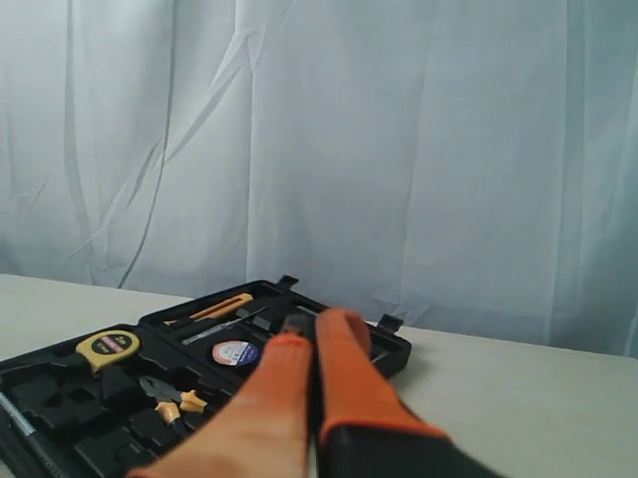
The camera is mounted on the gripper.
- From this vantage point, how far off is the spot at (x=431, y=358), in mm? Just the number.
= 619
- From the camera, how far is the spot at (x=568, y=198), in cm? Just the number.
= 67
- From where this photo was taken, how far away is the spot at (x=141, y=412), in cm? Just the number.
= 45
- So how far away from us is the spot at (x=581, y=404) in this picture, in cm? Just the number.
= 55
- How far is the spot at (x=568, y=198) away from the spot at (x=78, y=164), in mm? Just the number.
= 743
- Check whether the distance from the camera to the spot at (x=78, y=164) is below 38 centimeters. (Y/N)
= N.
